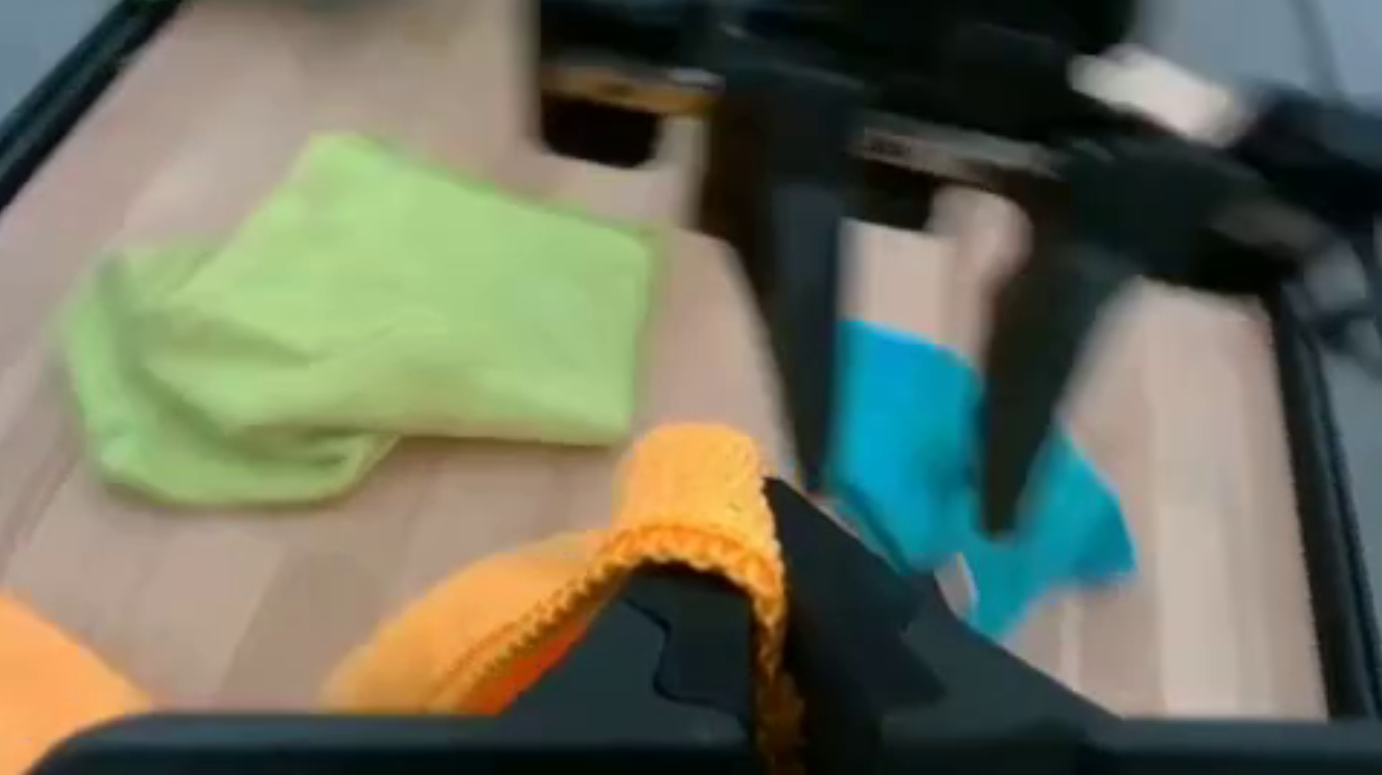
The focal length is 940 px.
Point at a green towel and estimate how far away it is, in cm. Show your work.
Pixel: (411, 307)
Edges: (67, 367), (655, 254)
Size in the image = √((655 - 67)² + (367 - 254)²) = 599 px
Real size ≈ 28.9 cm
Distance from the camera = focal length × real size / size in the image = 940 × 28.9 / 599 = 45.4 cm
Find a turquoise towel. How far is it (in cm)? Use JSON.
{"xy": [900, 475], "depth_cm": 46.5}
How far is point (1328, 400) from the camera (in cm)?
59.6
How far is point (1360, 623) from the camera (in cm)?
51.6
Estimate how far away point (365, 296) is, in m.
0.44
